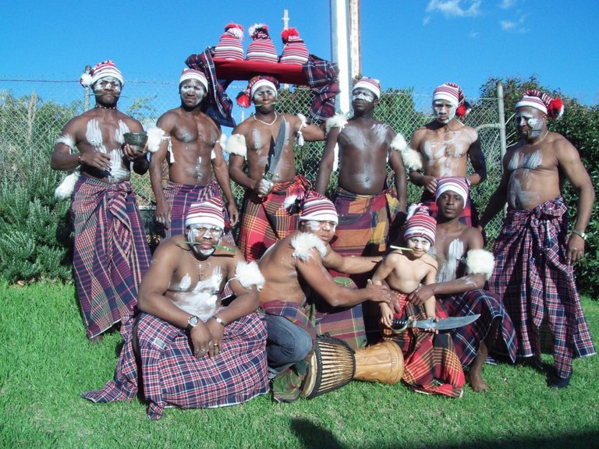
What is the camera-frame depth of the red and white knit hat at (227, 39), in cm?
589.8
